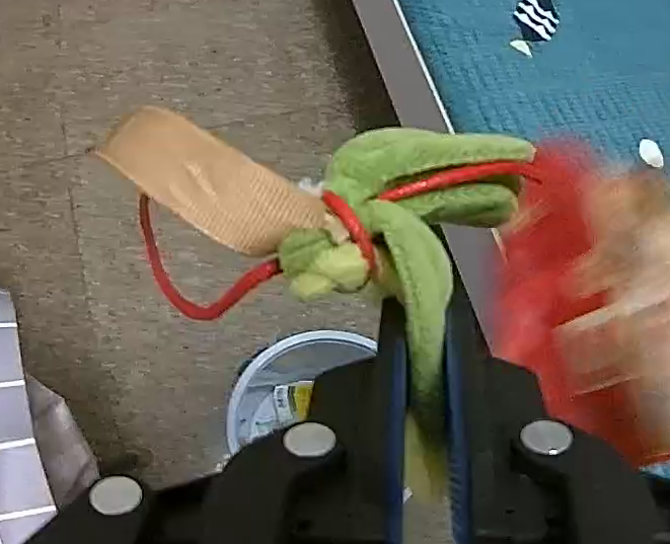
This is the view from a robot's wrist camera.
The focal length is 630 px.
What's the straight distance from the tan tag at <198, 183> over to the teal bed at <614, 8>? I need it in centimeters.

88.9

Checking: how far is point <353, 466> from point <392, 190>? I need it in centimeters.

6.6

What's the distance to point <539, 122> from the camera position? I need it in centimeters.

70.9

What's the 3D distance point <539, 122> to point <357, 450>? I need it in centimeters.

70.2

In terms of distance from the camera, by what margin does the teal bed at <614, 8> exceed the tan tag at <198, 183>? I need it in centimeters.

67.7

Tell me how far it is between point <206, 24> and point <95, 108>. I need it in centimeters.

28.9

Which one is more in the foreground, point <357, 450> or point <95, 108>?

point <357, 450>

